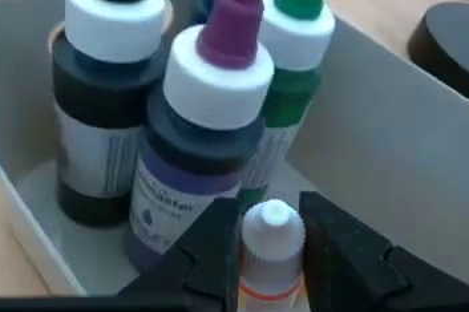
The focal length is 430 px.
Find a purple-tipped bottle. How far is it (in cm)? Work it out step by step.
Location: (202, 133)
Endpoints: (148, 103), (262, 124)
Size in pixels = √((262 − 148)² + (124 − 103)²) = 116 px
Actual size ≈ 3.4 cm
Distance from the camera = focal length × actual size ÷ size in pixels = 430 × 3.4 ÷ 116 = 12.6 cm
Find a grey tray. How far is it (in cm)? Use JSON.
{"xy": [412, 158], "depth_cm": 17.2}
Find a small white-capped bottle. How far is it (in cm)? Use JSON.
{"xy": [273, 225], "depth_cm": 9.1}
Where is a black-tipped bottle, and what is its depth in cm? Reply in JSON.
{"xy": [105, 48], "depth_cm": 12.5}
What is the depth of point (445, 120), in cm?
15.7
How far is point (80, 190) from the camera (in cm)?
16.7
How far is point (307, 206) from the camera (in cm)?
9.6
